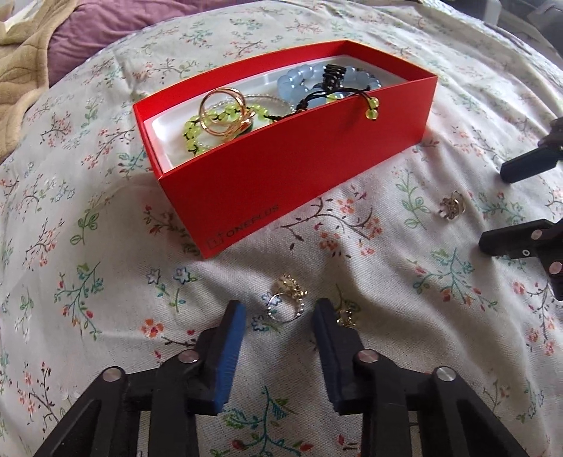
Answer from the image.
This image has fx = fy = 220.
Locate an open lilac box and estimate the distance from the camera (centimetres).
not found
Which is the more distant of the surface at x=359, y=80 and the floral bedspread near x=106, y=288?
surface at x=359, y=80
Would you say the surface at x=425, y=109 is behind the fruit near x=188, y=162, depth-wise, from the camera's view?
not in view
